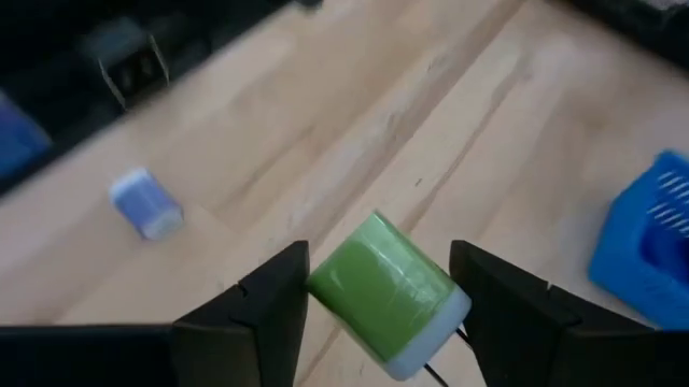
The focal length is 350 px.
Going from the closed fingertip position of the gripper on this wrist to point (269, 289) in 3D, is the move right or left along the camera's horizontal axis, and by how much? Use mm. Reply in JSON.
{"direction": "left", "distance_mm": 26}

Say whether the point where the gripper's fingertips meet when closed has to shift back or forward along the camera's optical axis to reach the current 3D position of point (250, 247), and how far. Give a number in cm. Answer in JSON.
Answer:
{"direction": "forward", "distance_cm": 13.2}

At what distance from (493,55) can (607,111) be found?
129mm

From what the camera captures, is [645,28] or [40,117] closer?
[40,117]

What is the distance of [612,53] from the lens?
39.6cm

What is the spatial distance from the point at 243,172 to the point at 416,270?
0.207 meters

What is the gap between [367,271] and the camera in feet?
0.276

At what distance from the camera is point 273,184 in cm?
26.4

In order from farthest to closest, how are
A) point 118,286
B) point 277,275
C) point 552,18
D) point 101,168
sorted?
point 552,18 > point 101,168 > point 118,286 > point 277,275

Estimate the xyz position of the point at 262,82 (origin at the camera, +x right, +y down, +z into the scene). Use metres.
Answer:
(-0.073, -0.099, 0.303)

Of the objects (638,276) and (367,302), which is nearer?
(367,302)

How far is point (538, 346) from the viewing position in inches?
2.49

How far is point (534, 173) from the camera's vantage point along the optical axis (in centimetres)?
30.6

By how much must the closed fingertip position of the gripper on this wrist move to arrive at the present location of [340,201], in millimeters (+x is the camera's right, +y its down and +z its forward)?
(-15, -14, 157)

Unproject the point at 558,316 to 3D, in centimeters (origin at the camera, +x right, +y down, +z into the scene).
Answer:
(3.7, 2.1, 6.1)

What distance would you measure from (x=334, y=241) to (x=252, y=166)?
0.086 metres

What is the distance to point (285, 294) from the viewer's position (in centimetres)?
7.5

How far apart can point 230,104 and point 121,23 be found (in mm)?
90

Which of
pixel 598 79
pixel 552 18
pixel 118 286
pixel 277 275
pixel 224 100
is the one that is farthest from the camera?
pixel 552 18

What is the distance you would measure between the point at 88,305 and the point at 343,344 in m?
0.160

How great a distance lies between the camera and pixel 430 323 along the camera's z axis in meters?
0.080

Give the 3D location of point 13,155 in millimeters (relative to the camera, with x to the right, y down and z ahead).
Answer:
(-232, -28, 241)

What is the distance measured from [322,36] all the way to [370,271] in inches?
12.17

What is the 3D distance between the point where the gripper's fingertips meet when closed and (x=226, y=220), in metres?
0.168

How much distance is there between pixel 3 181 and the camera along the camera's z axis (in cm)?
23.4

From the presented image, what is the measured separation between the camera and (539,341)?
0.207 feet

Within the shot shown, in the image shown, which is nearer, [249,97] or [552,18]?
[249,97]
